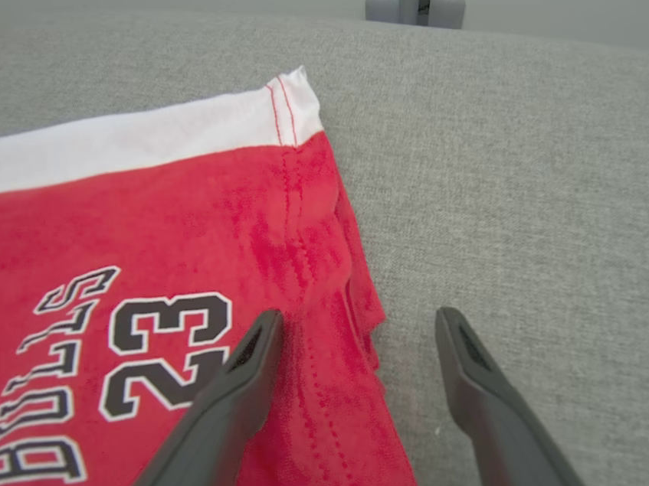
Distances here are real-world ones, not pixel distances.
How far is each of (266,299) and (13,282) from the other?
0.243ft

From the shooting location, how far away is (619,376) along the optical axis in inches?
3.73

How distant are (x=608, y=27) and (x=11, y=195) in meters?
0.507

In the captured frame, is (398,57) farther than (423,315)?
Yes

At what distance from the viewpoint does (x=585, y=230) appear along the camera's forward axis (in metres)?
0.121

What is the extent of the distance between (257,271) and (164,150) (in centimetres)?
6.1

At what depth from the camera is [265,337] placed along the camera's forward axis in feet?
0.282

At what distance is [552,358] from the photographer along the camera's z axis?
0.323ft

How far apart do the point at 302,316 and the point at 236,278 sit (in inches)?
0.86

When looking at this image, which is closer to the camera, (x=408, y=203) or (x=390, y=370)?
(x=390, y=370)

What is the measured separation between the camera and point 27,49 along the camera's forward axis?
20.0cm

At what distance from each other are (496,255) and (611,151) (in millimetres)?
75

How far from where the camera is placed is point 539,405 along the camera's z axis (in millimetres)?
92

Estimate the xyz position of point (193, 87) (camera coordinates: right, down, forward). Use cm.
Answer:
(-5.7, -6.8, 17.2)

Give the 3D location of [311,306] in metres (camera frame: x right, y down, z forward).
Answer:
(-0.003, 0.017, 0.099)

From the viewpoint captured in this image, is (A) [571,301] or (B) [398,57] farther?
(B) [398,57]

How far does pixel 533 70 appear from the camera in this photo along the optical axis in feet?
0.575

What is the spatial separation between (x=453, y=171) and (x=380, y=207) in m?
0.033

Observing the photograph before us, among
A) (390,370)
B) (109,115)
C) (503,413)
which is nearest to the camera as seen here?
(503,413)

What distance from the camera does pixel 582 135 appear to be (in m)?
0.147

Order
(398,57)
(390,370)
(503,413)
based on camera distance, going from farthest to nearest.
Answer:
(398,57) > (390,370) > (503,413)

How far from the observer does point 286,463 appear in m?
0.083

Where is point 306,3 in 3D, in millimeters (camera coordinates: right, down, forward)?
(-19, -273, 437)
